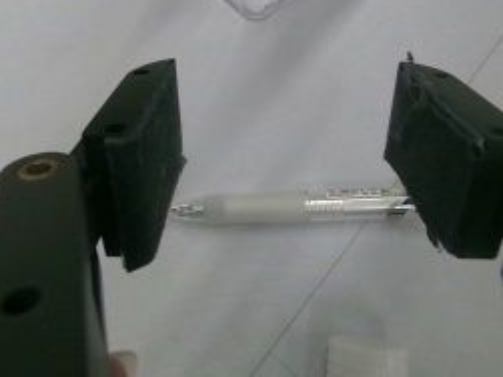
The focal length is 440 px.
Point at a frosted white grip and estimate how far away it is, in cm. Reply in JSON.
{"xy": [269, 207], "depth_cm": 16.8}
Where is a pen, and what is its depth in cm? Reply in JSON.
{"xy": [349, 203], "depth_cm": 16.6}
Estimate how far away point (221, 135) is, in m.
0.181
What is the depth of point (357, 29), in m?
0.190
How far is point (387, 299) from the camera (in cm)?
15.9
